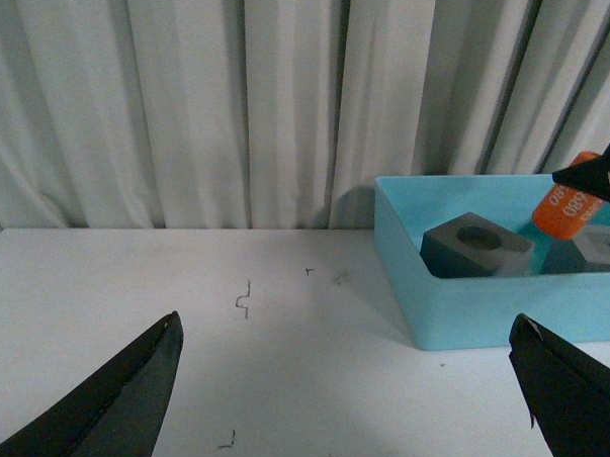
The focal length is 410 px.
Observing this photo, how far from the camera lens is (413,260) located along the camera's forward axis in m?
0.421

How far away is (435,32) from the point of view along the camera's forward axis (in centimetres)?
49.0

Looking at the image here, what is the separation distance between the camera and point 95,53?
0.471 m

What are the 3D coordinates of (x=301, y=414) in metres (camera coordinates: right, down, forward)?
(-0.003, 0.167, 0.360)

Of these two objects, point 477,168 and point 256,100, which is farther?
point 477,168

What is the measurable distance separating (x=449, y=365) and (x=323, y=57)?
1.233 ft

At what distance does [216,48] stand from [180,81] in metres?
0.060

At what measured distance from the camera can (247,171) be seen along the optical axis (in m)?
0.574

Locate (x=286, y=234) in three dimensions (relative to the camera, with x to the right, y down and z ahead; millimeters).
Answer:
(-28, 9, 620)

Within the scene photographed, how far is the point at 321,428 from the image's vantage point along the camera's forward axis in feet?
1.143

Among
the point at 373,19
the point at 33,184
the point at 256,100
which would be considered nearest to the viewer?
the point at 373,19

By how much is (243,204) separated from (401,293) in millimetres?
267

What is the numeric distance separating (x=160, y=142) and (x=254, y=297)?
0.241 metres

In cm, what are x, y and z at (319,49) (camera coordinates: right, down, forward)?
(1.7, -21.3, 48.1)

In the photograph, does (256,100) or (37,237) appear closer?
(256,100)

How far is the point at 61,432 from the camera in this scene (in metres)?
0.062

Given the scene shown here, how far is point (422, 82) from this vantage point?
0.508 metres

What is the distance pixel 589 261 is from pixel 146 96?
546 millimetres

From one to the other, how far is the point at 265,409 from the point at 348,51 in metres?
0.402

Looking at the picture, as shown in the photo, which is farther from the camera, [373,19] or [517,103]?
[517,103]

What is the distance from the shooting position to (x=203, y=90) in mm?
501

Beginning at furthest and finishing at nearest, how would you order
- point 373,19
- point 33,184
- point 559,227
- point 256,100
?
point 33,184 → point 256,100 → point 373,19 → point 559,227

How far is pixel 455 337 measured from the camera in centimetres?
41.4
